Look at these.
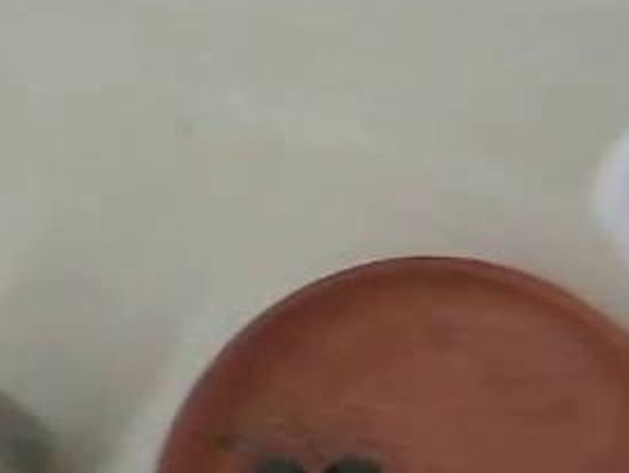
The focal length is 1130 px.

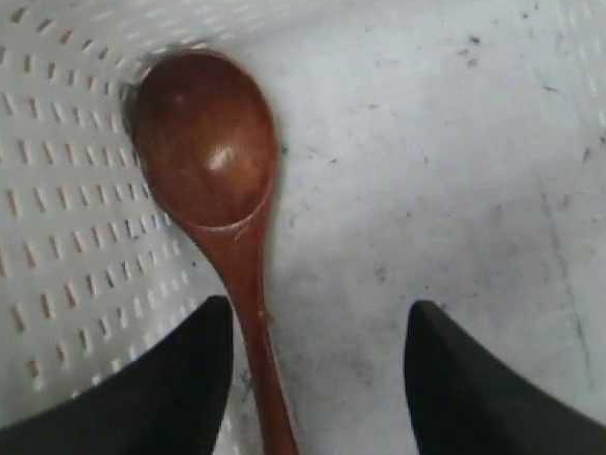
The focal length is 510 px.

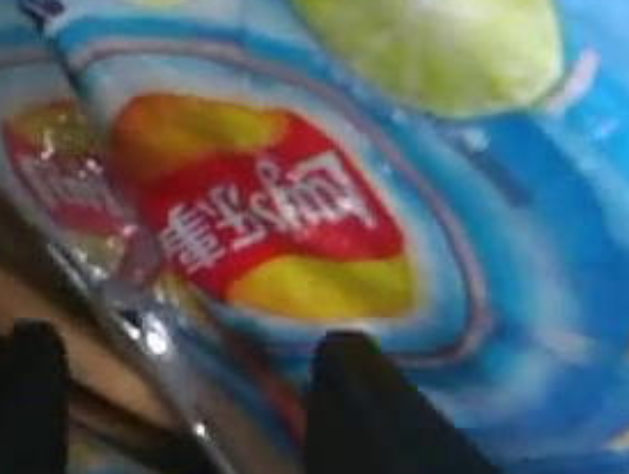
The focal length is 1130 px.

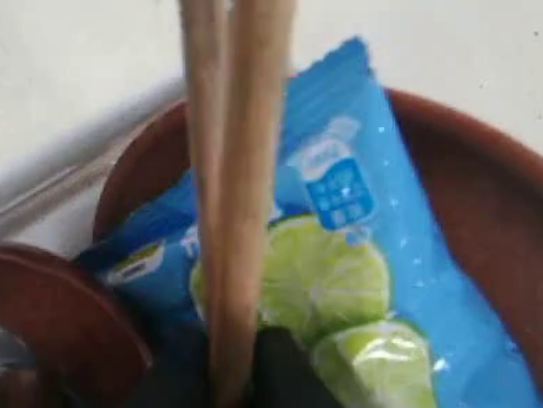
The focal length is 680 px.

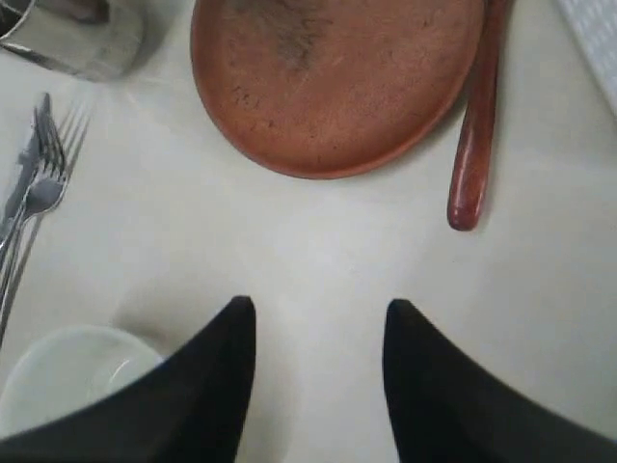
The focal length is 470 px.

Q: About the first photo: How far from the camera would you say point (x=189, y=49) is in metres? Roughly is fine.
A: about 0.39 m
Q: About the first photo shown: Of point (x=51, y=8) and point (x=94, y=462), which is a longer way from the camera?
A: point (x=51, y=8)
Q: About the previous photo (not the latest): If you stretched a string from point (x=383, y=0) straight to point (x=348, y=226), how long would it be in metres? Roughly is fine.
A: about 0.21 m
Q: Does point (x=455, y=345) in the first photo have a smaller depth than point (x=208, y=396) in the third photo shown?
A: no
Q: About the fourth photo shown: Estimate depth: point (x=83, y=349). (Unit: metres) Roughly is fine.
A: about 0.15 m
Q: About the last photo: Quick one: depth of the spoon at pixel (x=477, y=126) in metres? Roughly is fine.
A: about 0.22 m
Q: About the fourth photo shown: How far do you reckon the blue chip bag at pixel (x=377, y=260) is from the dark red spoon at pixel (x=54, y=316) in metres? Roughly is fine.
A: about 0.07 m
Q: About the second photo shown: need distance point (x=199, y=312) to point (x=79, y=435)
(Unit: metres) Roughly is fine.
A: about 0.05 m
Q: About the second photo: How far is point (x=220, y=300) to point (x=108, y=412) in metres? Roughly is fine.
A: about 0.05 m
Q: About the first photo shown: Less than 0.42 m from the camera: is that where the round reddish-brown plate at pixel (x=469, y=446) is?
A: yes
